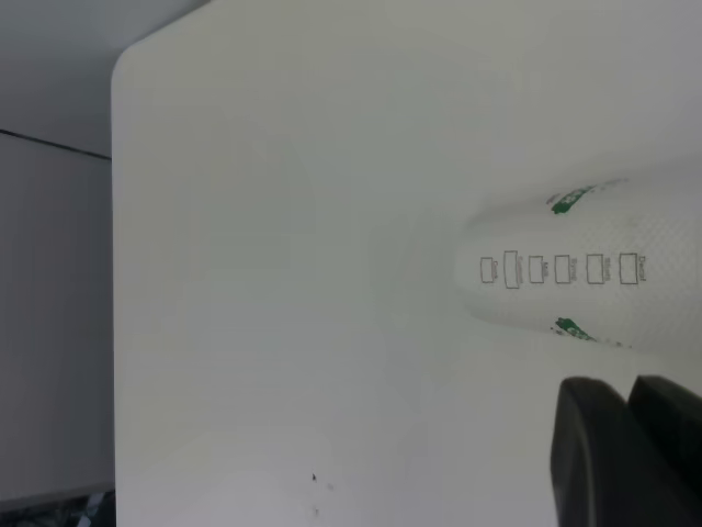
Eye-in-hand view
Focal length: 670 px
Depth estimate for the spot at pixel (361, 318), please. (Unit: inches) 17.3
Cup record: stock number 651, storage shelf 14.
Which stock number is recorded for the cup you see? The cup's recorded stock number is 651.
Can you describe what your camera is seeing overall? I see a pale, mostly bare surface with a rounded corner, and a whitish cup lying on its side at the right with green markings and a row of small printed boxes. A dark object, probably part of my gripper, shows at the lower right. Greyish surfaces are visible along the left, and there are a few small dark specks near the bottom.
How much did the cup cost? I can't tell the cup's price from this photo.
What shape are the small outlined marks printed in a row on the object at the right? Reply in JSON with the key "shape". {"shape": "rectangular"}
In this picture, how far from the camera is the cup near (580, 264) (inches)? 11.4
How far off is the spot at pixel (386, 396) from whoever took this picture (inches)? 16.6
